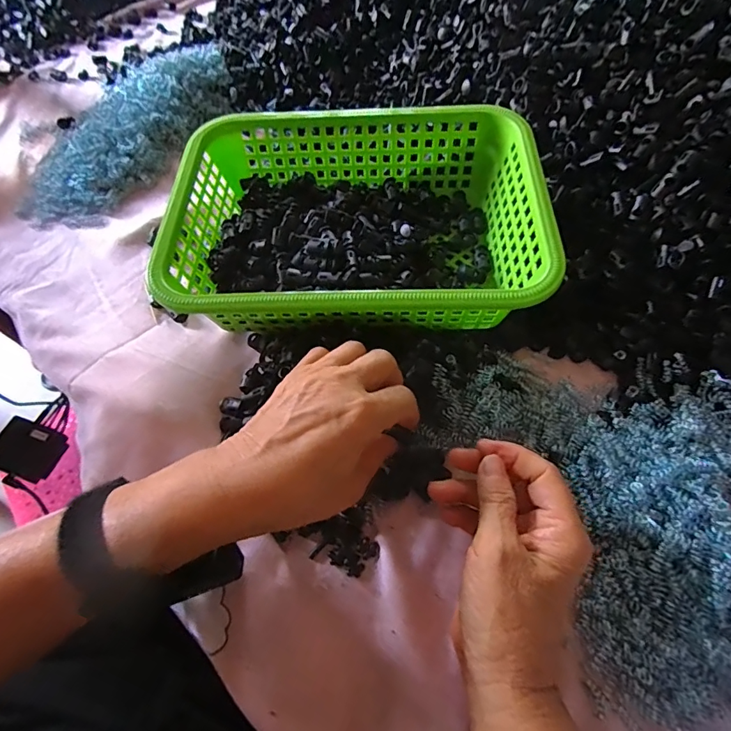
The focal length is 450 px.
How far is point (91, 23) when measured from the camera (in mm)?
647

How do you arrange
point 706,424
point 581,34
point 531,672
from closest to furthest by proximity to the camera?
point 531,672, point 706,424, point 581,34

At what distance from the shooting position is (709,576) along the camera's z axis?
0.269 metres

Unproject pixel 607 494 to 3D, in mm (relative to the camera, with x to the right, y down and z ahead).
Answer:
(162, 86, 301)

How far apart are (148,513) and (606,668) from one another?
10.93 inches

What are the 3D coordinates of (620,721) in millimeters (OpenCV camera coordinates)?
(146, 204, 258)

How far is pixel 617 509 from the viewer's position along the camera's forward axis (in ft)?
0.965

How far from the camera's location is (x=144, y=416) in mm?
337

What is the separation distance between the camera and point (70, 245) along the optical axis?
1.505ft

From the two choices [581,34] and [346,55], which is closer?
[581,34]

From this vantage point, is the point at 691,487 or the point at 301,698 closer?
the point at 301,698

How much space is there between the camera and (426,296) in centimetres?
30.7

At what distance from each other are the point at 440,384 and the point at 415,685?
19.4 centimetres

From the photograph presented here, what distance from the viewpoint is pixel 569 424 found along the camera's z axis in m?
0.334

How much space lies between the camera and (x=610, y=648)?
27.1 centimetres

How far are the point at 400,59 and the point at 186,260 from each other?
33.8 cm

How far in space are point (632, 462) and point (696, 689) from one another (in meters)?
0.131

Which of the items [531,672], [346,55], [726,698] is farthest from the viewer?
[346,55]

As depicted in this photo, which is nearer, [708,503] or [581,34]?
[708,503]

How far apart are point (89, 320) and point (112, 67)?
427 millimetres

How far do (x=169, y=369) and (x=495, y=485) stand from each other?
267 millimetres

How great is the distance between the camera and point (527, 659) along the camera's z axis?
221 millimetres

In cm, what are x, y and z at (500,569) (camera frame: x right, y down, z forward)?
(6.9, 10.5, 23.0)
